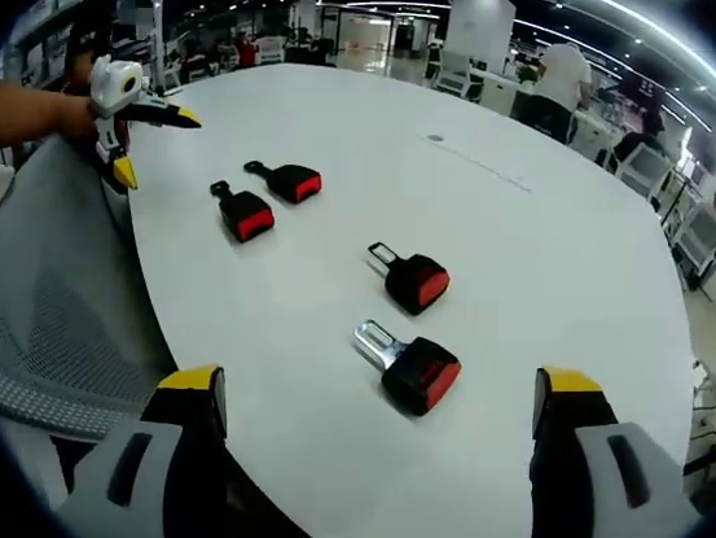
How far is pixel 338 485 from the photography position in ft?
0.51

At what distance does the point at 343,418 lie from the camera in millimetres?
195

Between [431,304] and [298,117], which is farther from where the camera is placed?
[298,117]

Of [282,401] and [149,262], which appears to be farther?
[149,262]

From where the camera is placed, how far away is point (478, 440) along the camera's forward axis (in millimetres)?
182

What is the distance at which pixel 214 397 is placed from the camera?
64mm

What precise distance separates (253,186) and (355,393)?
1.181 ft

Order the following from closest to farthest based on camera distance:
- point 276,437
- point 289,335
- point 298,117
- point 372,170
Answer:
point 276,437 → point 289,335 → point 372,170 → point 298,117

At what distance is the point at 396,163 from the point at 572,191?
1.767 ft

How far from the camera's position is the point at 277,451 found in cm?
17.0

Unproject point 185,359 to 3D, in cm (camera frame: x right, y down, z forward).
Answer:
(-16.0, 8.5, 21.1)

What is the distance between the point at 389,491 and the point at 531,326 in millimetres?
231

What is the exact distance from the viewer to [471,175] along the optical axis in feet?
1.74

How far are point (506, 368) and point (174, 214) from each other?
0.48m

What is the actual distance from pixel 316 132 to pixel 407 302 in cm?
52.4

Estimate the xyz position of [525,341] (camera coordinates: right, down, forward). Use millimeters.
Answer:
(180, 81, 253)

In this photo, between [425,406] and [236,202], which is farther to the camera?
[236,202]

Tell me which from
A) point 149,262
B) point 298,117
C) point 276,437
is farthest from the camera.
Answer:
point 298,117

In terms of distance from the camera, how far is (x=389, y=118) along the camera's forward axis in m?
0.75

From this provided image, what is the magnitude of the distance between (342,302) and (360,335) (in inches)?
1.61

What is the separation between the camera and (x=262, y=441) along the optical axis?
0.17m

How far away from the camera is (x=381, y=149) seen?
570 mm

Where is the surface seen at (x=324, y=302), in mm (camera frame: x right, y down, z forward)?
(-34, 34, 273)
